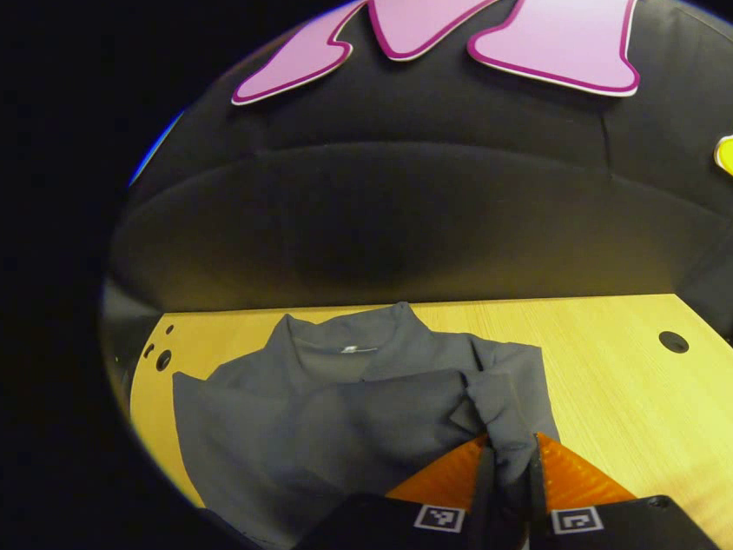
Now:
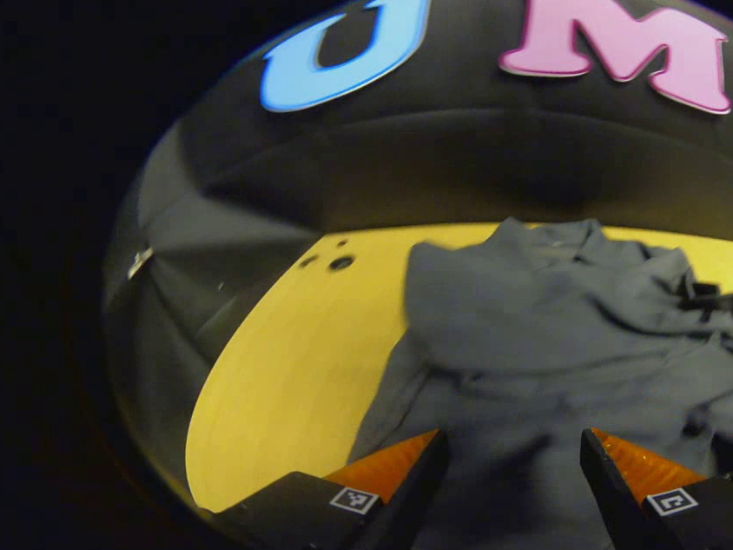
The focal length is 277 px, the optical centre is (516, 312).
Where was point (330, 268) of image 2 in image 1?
[157, 364]
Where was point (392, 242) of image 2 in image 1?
[201, 334]
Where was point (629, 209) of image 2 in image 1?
[462, 277]
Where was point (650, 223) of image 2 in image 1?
[502, 291]
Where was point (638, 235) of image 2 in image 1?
[480, 313]
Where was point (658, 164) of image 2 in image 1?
[492, 203]
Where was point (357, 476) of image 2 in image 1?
on the gripper
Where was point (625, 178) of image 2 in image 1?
[436, 234]
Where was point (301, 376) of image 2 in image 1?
out of view
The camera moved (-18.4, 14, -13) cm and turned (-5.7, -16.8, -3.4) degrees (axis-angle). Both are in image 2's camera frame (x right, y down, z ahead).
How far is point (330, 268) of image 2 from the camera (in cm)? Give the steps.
Same point in image 1: (157, 364)
Lens distortion: too large to triangulate
Depth ≈ 41.9 cm
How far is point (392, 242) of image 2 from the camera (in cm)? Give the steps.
Same point in image 1: (201, 334)
Lens distortion: too large to triangulate
Depth ≈ 47.7 cm
